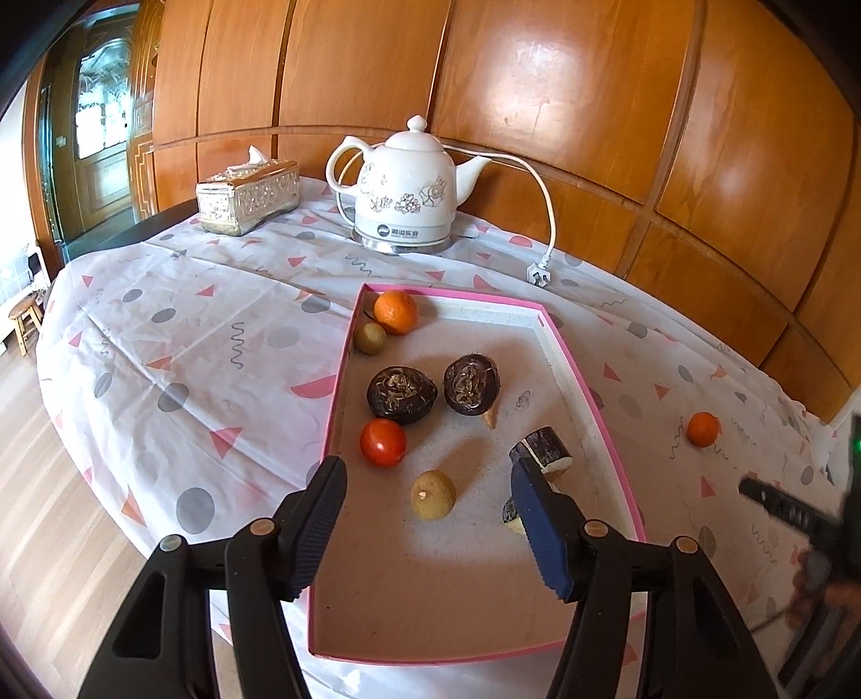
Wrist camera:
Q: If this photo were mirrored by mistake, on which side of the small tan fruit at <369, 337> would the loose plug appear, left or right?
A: left
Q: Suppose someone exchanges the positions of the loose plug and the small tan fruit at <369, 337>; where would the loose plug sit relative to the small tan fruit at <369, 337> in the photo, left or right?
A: left
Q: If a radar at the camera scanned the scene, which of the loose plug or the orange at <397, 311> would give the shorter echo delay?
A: the orange
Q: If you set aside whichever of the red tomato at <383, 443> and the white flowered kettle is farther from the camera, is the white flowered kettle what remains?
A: no
